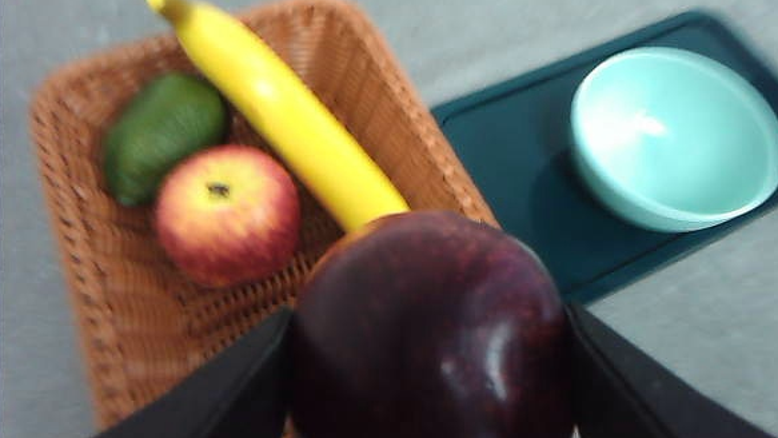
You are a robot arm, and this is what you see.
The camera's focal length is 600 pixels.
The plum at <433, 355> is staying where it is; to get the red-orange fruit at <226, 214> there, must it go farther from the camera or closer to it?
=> closer
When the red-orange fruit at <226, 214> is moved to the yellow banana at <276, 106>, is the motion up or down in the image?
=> up
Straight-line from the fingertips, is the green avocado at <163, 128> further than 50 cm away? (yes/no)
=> No.
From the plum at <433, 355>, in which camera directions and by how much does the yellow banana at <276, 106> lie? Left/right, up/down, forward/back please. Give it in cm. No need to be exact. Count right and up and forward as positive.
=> (-9, +7, +24)
